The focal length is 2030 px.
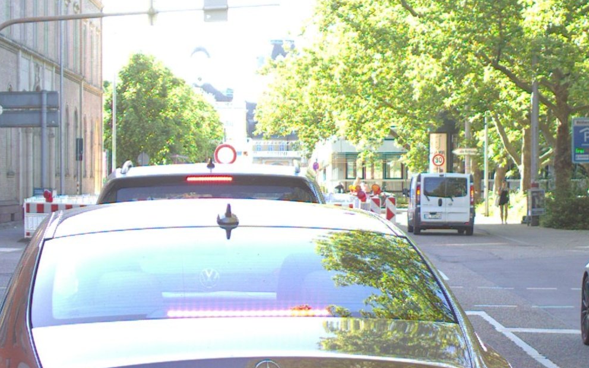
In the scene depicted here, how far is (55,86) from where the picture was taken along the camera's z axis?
7237cm

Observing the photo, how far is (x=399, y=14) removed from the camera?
74.1 m

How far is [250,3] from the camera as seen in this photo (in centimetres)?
4780

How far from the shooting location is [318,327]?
6179 millimetres

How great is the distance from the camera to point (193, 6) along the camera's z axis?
47847mm

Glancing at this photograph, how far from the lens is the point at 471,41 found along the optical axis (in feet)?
227

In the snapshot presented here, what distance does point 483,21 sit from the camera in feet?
217

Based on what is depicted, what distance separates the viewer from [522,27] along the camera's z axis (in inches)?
2592

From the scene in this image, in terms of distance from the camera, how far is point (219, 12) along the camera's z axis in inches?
1884
